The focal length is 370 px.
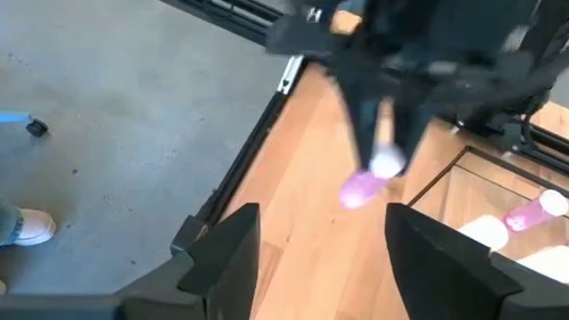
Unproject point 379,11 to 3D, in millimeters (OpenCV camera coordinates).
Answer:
(61, -95, 237)

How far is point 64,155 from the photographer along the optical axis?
4.545 ft

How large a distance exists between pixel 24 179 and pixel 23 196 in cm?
6.9

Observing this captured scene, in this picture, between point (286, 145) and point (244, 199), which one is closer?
point (244, 199)

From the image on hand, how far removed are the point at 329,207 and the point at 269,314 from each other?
178 millimetres

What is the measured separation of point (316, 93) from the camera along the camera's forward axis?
67.5 cm

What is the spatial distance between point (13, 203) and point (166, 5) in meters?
1.23

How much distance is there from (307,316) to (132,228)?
3.258ft

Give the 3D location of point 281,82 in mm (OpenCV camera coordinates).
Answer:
(-5, -137, 656)

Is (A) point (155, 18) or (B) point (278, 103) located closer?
(B) point (278, 103)

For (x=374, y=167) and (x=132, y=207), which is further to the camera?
(x=132, y=207)

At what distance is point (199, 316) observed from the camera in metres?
0.06

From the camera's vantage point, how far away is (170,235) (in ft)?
4.25

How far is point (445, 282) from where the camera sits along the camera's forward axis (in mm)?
74

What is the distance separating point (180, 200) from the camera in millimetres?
1371

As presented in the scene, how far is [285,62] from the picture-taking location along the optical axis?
6.141 ft

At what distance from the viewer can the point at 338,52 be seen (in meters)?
0.23

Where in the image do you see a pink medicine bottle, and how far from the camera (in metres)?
[362, 190], 0.299 metres
